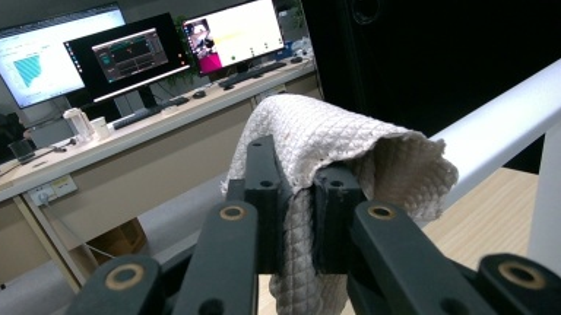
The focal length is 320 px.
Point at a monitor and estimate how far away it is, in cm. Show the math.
Pixel: (24, 48)
Edge pixels: (48, 19), (65, 93)
Span in pixels = sqrt((65 - 48)^2 + (93 - 19)^2) = 76 px
True span: about 86.2 cm
Distance from the camera = focal length * true span / span in pixels = 320 * 86.2 / 76 = 362.9 cm
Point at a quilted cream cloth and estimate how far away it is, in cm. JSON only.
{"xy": [323, 134], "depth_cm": 9.3}
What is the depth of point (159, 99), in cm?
214.1
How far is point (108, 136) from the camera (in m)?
1.581
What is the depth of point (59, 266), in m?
1.491
